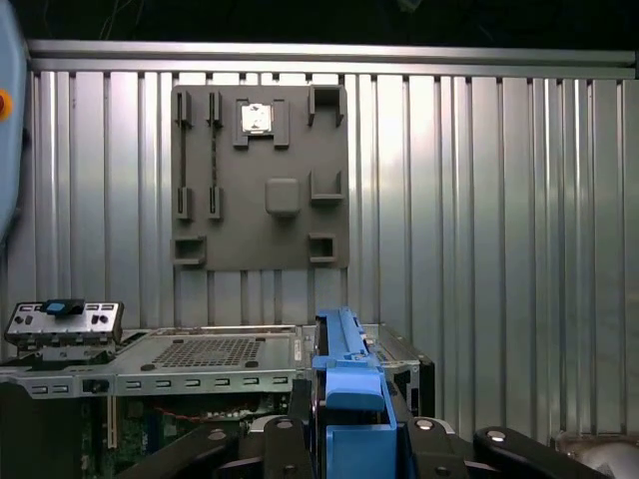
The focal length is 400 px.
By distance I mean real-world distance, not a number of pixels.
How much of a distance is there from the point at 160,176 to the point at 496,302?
0.435 metres

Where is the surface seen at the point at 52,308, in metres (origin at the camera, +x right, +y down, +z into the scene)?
(-0.220, 0.053, 0.321)

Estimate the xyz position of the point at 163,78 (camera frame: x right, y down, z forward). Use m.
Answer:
(-0.185, -0.197, 0.464)

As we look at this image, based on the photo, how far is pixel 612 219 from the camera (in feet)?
1.624

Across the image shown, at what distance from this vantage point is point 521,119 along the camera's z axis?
489 millimetres

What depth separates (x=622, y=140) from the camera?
497mm

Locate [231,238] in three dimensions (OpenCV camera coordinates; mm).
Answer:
(-103, -8, 461)

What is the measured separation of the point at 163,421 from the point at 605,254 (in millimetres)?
574

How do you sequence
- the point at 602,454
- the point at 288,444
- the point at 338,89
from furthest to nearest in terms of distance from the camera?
the point at 602,454
the point at 338,89
the point at 288,444

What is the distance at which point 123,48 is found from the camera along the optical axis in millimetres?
461

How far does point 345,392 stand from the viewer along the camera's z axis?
0.392 ft

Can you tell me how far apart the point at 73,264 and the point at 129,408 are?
178 millimetres

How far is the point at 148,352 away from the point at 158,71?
0.326 metres

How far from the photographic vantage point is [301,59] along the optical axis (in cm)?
47.9

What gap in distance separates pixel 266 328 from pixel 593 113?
48.8 cm

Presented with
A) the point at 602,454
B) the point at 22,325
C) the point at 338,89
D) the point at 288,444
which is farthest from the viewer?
the point at 602,454

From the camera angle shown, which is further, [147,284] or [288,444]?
[147,284]

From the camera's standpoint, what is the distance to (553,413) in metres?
0.489

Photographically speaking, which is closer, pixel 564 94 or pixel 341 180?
pixel 341 180

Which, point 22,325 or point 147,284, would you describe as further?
point 147,284

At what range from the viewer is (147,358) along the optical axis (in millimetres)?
336

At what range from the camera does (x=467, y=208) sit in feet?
1.591

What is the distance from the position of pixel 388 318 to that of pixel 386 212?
0.129 meters
